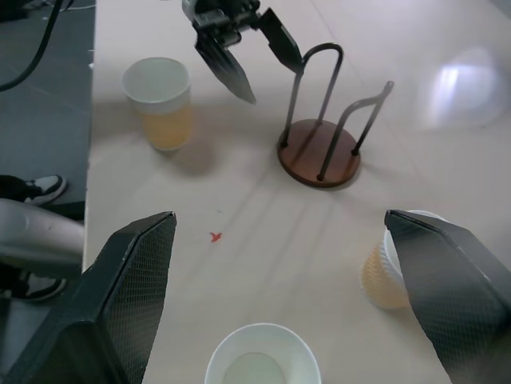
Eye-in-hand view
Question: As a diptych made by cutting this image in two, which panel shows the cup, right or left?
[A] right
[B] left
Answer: B

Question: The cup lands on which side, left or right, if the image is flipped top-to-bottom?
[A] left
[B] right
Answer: A

